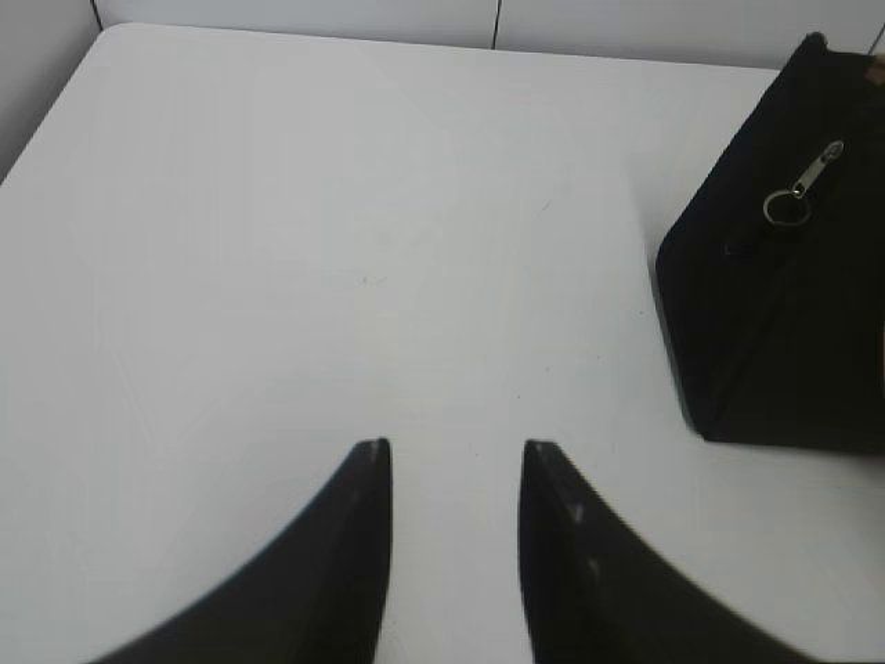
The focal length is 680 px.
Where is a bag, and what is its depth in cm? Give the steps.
Location: (769, 269)
Edges: (770, 87), (770, 443)
Size in pixels = 443 - 87 = 356 px
Real size ~ 17.8 cm
Depth = focal length * real size / size in pixels = 680 * 17.8 / 356 = 34.0 cm
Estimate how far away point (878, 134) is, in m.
0.267
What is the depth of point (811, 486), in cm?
34.6
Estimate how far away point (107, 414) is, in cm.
33.8
